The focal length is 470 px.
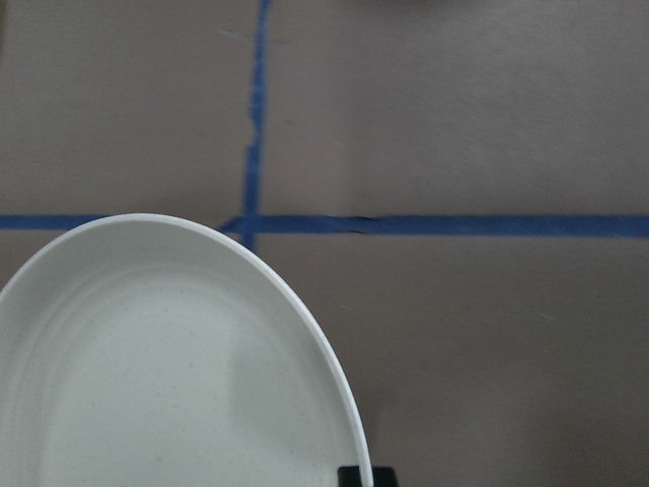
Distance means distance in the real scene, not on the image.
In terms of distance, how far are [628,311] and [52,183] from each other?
0.328 m

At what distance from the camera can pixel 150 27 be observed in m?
0.297

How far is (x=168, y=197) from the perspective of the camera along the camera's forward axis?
274 millimetres

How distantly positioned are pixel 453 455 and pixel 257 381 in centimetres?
9.6

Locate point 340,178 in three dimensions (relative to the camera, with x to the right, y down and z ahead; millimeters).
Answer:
(8, -34, 247)

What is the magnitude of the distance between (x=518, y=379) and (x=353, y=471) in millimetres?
94

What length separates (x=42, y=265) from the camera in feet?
0.646

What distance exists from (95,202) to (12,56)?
13.8 cm

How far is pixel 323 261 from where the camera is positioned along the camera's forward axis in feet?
0.794

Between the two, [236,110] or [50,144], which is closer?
[236,110]

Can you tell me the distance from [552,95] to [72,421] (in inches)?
10.66

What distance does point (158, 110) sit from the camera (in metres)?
0.285

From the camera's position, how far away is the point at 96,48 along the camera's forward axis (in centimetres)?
30.7

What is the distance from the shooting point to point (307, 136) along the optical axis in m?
0.256

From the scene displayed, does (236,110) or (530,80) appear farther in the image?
(236,110)

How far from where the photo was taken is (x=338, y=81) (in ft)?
0.838

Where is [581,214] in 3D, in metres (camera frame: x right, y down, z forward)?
(0.116, -0.012, 0.213)

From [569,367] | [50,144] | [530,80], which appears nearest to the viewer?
[569,367]

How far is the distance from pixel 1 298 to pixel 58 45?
0.200 m

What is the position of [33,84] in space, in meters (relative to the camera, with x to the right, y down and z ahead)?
(-0.198, -0.107, 0.318)

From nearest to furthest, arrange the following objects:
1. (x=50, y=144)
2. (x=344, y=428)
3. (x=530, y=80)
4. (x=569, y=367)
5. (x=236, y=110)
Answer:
(x=344, y=428), (x=569, y=367), (x=530, y=80), (x=236, y=110), (x=50, y=144)

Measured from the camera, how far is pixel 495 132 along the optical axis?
229mm

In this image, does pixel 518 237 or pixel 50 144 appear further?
pixel 50 144
